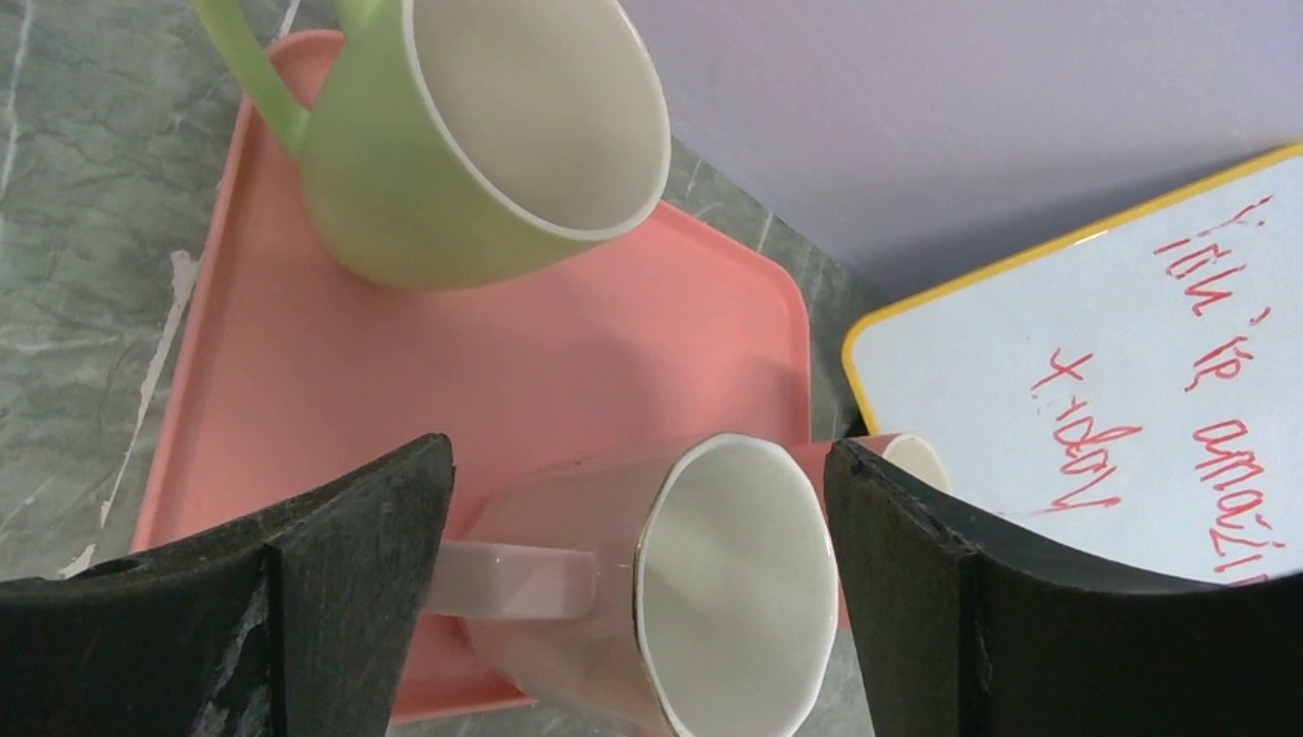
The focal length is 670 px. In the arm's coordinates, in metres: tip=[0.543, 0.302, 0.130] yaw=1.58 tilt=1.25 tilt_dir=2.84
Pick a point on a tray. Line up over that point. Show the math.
Tray: pixel (630, 349)
Spot straight below the gripper: (421, 481)
Gap right in the image: about 0.096 m
Gap up in the image: about 0.068 m
Image right, in the arm's axes = (cos(yaw), sin(yaw)) = (cos(1.58), sin(1.58)) = (-0.009, 1.000)
Image up, in the arm's axes = (-sin(yaw), cos(yaw)) = (-1.000, -0.009)
Move = gap right * image right + gap up * image up = 0.096 * (-0.009, 1.000) + 0.068 * (-1.000, -0.009) = (-0.069, 0.095) m
New position = tip + move = (0.543, 0.302) + (-0.069, 0.095) = (0.474, 0.397) m
Distance to move = sqrt((-0.069)^2 + 0.095^2) = 0.117 m
Already lined up (within 0.02 m)? 0.117 >= 0.02, so no
